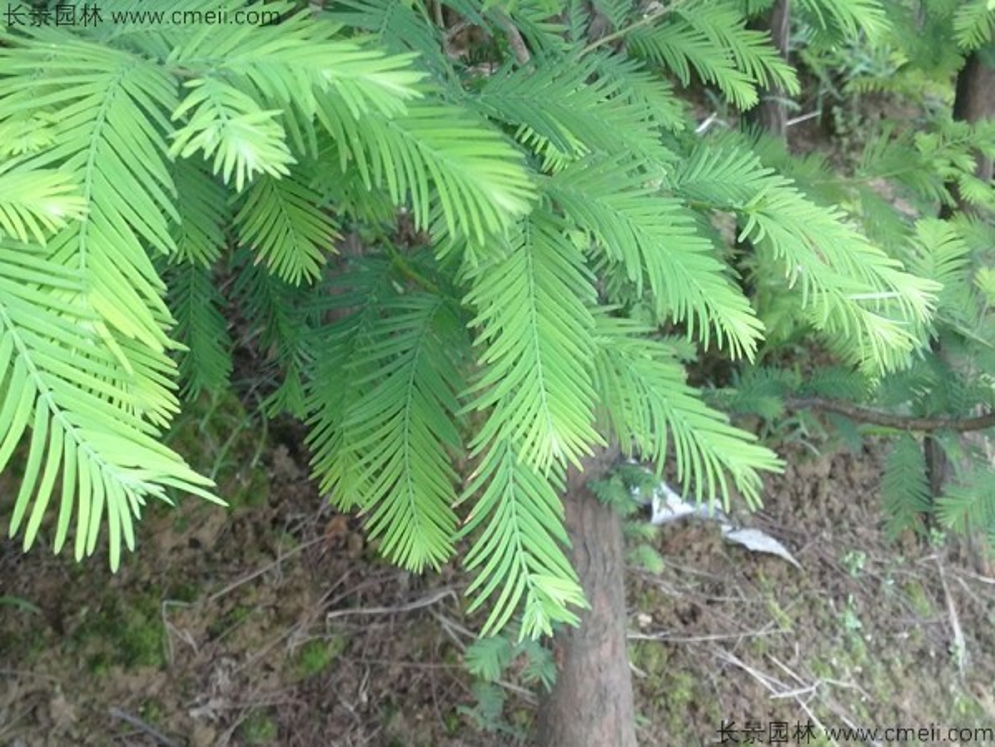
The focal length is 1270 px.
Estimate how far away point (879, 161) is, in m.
1.057
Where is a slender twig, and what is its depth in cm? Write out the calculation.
Pixel: (395, 608)
Edge pixels: (325, 618), (455, 595)
Apparent size = √((455 - 325)² + (618 - 595)²) = 132 px
Real size ≈ 11.9 cm
Distance from the camera = focal length · real size / apparent size = 1270 · 11.9 / 132 = 114.5 cm
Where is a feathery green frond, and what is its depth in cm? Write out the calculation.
Pixel: (407, 430)
Edge pixels: (407, 566), (410, 294)
Apparent size = √((410 - 407)² + (566 - 294)²) = 272 px
Real size ≈ 15.9 cm
Distance from the camera = focal length · real size / apparent size = 1270 · 15.9 / 272 = 74.2 cm
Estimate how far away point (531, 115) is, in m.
0.702
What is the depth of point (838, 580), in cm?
132.0
